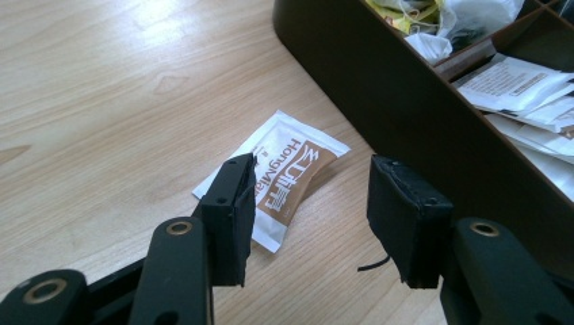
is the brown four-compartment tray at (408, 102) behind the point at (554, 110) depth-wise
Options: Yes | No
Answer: No
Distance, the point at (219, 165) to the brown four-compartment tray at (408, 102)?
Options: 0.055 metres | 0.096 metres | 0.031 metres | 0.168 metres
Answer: 0.096 metres
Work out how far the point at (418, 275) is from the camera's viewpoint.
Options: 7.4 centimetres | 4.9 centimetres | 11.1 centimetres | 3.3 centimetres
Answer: 7.4 centimetres
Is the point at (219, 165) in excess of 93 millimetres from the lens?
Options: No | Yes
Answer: Yes
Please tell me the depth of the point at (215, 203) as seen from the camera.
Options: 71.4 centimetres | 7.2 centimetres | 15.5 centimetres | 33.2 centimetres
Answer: 7.2 centimetres
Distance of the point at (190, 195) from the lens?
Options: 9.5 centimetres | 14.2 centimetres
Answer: 14.2 centimetres
